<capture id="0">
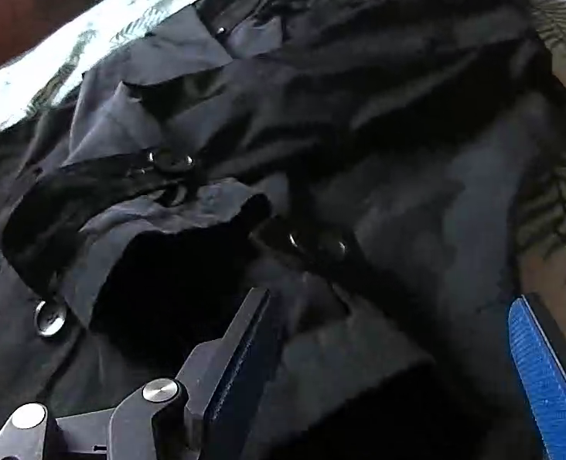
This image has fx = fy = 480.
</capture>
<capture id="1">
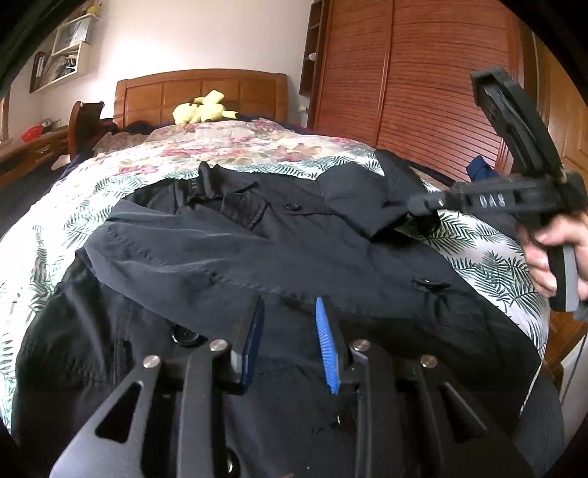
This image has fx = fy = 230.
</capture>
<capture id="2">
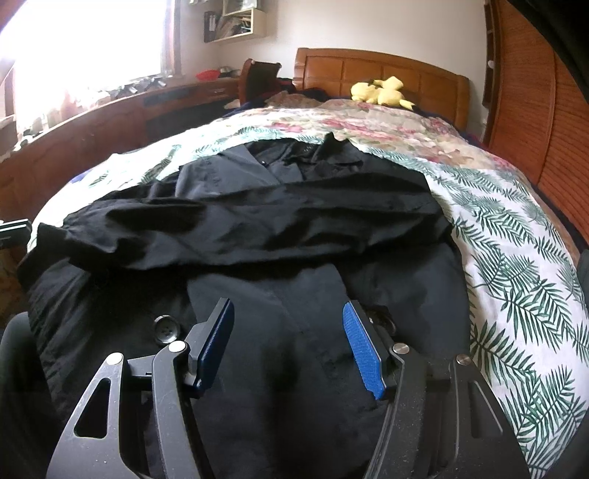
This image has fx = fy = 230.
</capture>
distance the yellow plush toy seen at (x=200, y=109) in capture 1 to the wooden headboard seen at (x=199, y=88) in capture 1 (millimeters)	256
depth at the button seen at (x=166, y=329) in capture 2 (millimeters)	137
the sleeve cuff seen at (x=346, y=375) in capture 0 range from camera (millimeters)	137
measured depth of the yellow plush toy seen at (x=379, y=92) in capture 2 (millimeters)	1235
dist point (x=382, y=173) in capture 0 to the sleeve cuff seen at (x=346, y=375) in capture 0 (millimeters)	127
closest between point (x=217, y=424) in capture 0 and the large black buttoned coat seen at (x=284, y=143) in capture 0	point (x=217, y=424) in capture 0
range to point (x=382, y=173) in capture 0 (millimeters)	237
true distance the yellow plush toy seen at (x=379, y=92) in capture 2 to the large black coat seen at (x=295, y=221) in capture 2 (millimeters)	1589
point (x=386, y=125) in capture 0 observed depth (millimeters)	253
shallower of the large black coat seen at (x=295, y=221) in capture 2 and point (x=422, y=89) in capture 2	large black coat seen at (x=295, y=221) in capture 2
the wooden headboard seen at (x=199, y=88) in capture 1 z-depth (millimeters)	1340
